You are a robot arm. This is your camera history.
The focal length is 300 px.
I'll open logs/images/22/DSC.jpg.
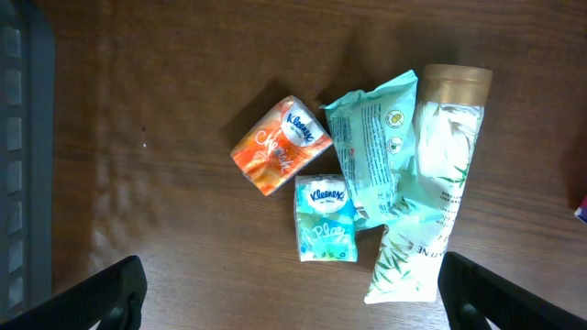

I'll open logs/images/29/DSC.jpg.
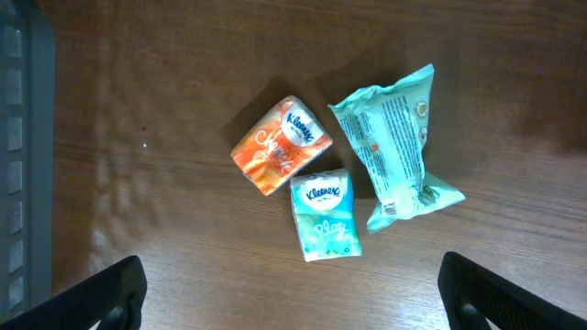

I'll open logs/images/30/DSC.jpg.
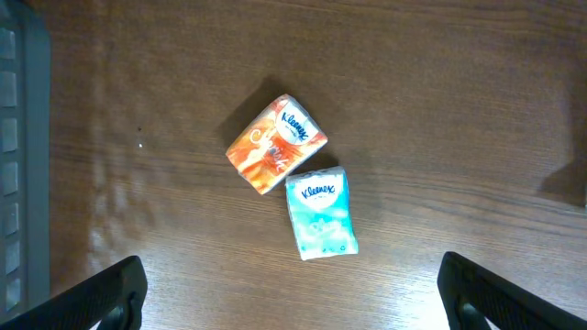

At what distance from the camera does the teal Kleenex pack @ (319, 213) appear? about 25.4 cm
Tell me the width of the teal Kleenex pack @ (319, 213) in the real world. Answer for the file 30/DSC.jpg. about 5.1 cm
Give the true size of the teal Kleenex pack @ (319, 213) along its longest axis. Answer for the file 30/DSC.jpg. about 7.7 cm
